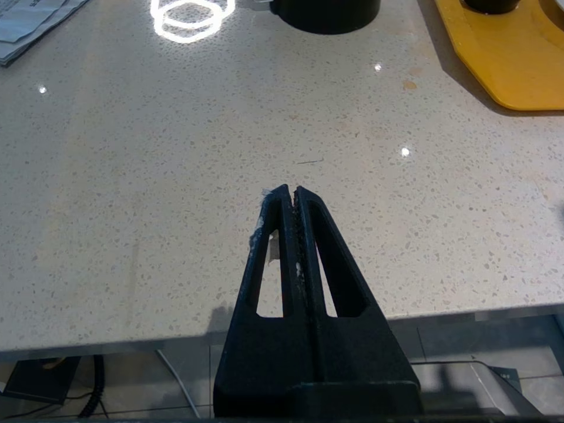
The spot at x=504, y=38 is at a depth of 462 mm.
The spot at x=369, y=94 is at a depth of 413 mm.
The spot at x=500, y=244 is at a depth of 326 mm.
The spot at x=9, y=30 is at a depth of 439 mm.
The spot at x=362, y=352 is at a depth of 78 mm.
